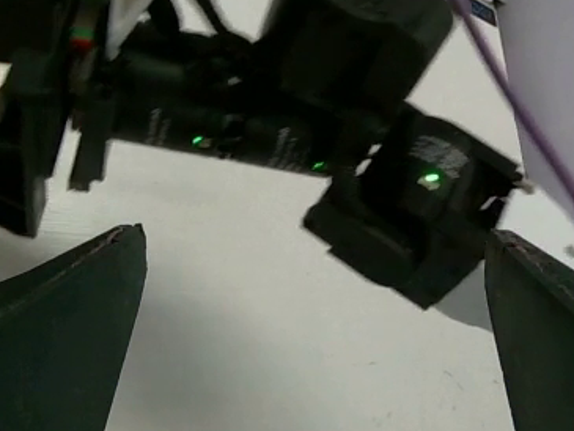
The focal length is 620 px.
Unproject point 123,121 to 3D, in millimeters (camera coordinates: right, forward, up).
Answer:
(-69, 267, 40)

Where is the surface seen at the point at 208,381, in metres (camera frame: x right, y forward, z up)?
(-0.061, 0.506, -0.131)

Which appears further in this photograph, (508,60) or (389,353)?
(508,60)

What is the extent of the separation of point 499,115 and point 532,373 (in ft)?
2.71

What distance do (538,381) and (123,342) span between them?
0.09 m

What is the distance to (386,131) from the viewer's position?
26.1 cm

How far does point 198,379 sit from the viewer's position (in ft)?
1.65

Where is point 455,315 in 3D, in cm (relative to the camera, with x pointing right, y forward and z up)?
(8.1, 29.4, -4.8)

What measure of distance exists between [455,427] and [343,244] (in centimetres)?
46.7

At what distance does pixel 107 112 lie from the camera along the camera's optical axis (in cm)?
25.0

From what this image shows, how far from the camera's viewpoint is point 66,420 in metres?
0.11

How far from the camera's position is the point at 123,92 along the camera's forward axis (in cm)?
25.8

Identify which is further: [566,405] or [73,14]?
[73,14]

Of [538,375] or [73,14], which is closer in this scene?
[538,375]

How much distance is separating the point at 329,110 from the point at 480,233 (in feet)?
0.28

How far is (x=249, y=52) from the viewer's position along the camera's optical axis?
0.855 ft

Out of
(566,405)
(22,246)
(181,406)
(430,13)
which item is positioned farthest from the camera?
(181,406)

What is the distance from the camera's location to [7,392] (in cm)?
9.4

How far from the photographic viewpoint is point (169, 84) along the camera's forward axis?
0.851 ft

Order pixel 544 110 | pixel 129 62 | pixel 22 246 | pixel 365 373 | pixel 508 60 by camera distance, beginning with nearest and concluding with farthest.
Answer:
pixel 129 62 < pixel 22 246 < pixel 365 373 < pixel 544 110 < pixel 508 60

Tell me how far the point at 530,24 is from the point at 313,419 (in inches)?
28.96

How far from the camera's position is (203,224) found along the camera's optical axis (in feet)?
1.76

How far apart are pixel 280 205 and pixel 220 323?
5.05 inches
